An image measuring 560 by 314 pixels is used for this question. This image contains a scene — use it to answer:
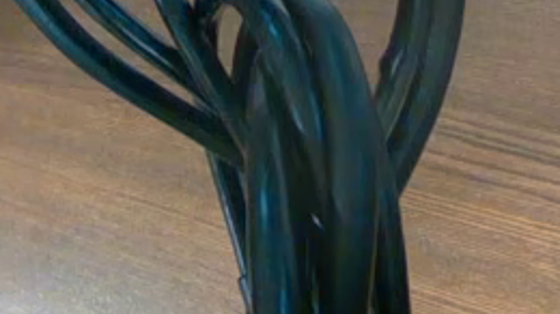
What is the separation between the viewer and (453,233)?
1.229 ft

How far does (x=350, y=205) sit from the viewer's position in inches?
3.28

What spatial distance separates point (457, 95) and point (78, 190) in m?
0.263

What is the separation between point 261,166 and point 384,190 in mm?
15

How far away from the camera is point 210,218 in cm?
43.9

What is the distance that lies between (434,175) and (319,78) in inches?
12.38

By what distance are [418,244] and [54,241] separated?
25.2 cm

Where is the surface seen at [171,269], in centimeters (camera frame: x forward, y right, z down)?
(43.9, -6.7, 7.1)

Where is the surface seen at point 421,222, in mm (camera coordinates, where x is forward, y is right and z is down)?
(384, 79, 37)

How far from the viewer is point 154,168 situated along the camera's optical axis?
47.1cm

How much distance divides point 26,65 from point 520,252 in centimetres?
39.4

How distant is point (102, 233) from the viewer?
46.9 cm

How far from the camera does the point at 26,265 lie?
0.486m

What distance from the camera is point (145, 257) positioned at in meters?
0.449

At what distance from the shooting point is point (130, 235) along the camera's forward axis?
0.459 m

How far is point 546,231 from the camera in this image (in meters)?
0.356

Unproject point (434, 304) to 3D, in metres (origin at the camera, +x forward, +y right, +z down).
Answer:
(0.366, 0.082, 0.079)
